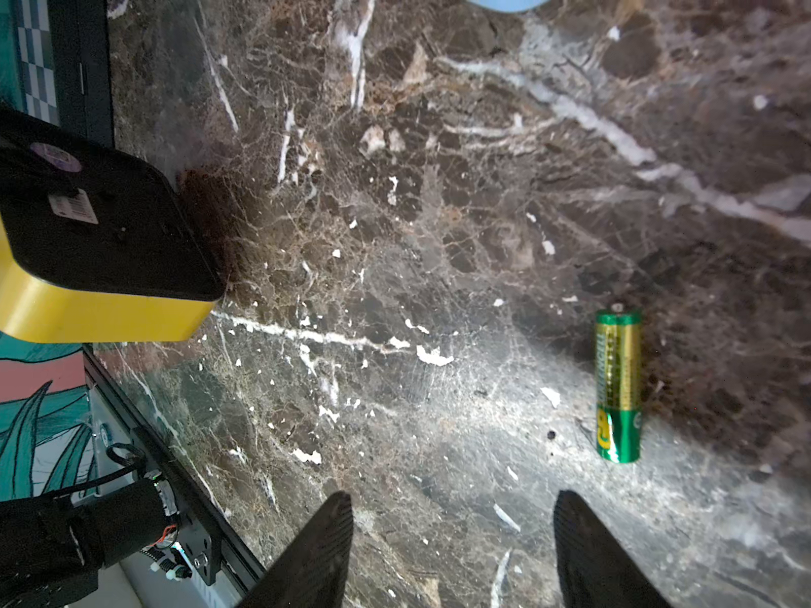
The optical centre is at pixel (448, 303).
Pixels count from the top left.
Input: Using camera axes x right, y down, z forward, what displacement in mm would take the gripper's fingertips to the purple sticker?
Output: (-237, -138, 109)
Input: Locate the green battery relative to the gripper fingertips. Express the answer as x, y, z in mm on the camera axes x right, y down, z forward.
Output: (53, -47, 13)
